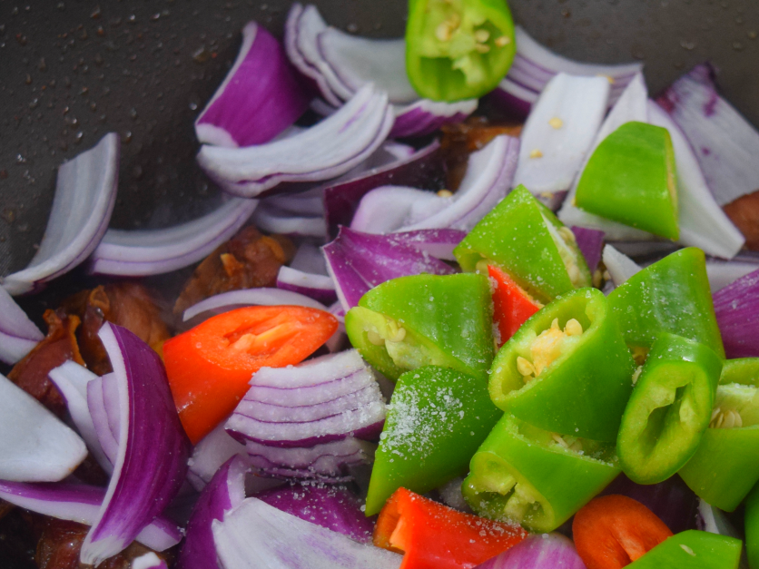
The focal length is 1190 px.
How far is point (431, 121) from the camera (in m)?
0.270
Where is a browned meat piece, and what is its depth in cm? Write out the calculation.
Position in the image: (237, 266)
Edge pixels: (173, 303), (289, 240)
Apparent size = sqrt((289 - 173)^2 + (303 - 240)^2) = 132 px
Real size ≈ 2.7 cm
Depth = focal length * real size / apparent size = 1190 * 2.7 / 132 = 24.3 cm
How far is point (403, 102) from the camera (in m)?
0.275
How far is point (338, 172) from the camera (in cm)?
25.6
